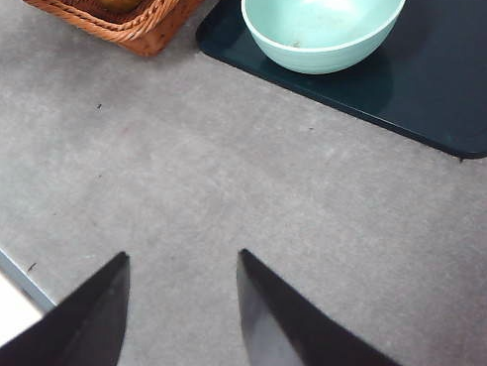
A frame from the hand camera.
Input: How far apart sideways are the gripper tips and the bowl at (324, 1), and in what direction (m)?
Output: right: 0.126
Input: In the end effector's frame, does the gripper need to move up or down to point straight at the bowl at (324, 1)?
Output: up
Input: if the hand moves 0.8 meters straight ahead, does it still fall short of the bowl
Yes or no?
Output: no
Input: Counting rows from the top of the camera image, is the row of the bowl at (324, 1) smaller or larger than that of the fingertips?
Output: smaller
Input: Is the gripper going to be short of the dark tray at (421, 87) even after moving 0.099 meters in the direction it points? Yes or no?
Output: yes
